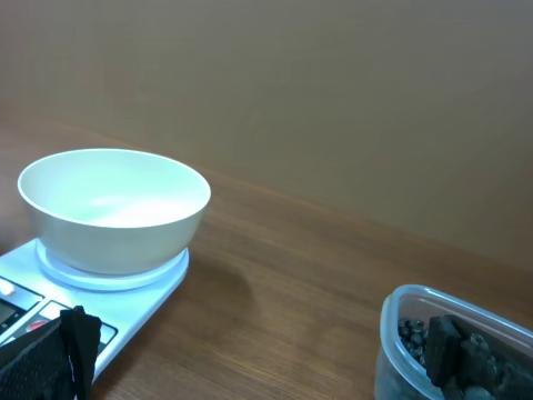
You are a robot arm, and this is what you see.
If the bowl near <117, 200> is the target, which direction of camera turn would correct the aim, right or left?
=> left
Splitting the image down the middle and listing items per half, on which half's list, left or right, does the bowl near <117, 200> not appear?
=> right
